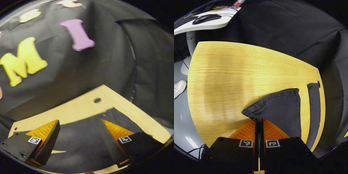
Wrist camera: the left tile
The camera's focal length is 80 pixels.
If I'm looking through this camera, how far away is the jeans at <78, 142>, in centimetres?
25.4cm.
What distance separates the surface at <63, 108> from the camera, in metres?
0.537m.
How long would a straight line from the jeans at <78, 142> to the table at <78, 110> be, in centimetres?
24.9cm.
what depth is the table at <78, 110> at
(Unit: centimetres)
47.8cm.
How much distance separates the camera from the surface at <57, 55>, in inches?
17.1in.
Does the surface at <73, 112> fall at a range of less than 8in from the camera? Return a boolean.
False
